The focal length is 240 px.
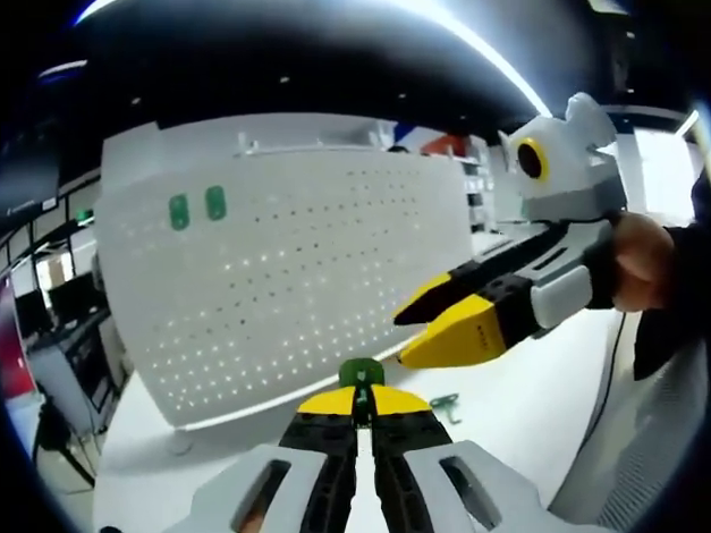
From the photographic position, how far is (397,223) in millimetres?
417

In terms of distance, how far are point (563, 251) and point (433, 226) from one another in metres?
0.393

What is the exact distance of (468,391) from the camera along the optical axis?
29.2 centimetres

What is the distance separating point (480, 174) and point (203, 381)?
4938 millimetres

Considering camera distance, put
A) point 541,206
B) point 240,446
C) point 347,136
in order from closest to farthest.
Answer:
point 541,206 < point 240,446 < point 347,136

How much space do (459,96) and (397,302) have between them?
147.56 inches

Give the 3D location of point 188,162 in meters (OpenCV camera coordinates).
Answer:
(-1.853, -1.168, 2.025)

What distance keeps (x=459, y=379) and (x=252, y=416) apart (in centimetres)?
33.4

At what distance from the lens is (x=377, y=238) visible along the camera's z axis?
39.7 centimetres

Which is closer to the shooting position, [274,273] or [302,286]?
[274,273]

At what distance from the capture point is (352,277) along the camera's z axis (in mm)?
380

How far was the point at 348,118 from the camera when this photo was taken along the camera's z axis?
294.3 centimetres

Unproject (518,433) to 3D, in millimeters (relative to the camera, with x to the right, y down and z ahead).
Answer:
(197, 200, 187)

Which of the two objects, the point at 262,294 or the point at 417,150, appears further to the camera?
the point at 417,150

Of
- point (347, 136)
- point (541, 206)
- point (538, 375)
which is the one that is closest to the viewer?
point (541, 206)

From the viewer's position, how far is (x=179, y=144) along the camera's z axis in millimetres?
1932

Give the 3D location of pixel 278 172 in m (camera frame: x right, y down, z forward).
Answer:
(-0.106, -0.129, 0.302)

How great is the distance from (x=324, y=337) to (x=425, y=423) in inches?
12.30

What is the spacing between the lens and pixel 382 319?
0.422 meters

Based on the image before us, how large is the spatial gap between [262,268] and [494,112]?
469.3cm

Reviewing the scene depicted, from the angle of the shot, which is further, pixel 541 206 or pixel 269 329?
pixel 269 329

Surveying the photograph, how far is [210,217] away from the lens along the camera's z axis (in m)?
0.262

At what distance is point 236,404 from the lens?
0.294 metres
